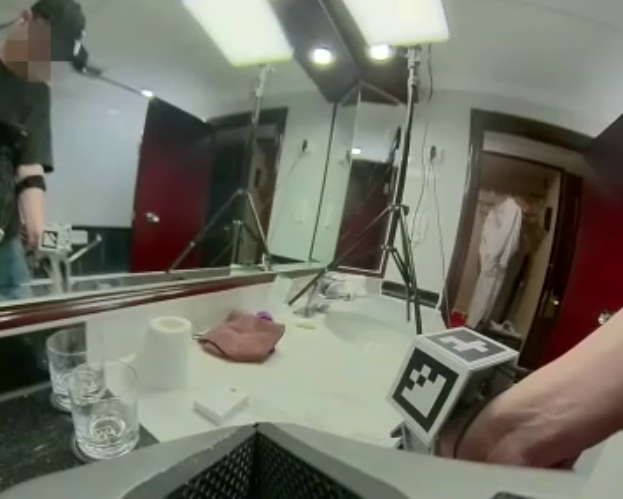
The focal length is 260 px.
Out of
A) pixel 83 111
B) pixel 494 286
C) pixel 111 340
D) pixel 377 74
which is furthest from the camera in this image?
pixel 494 286

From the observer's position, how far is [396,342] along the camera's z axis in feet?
2.681

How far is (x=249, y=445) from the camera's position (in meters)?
0.081

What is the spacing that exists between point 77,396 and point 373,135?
5.795 ft

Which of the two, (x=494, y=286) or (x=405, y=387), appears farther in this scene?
(x=494, y=286)

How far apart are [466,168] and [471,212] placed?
0.247 metres

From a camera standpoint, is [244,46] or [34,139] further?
[244,46]

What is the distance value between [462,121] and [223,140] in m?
1.771

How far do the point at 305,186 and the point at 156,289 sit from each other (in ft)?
4.908

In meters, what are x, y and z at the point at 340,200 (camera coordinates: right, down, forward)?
(0.190, -0.319, 1.755)

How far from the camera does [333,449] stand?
7.3 centimetres

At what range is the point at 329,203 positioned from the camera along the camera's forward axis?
5.799 ft

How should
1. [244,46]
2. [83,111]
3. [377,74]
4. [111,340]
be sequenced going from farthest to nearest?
[83,111], [377,74], [244,46], [111,340]

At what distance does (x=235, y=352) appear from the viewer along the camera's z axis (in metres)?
0.475

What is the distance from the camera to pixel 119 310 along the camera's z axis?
350 mm

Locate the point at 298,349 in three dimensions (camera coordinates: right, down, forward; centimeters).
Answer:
(-2.6, 23.9, 60.7)

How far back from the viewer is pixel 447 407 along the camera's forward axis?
167 millimetres

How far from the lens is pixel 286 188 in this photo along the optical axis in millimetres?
1867

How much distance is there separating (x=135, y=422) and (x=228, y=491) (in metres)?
0.253

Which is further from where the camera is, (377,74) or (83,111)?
(83,111)

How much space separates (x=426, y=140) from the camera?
60.46 inches

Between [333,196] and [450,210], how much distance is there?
0.712 m

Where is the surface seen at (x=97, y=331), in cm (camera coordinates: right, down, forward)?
(-33.3, 12.3, 31.2)
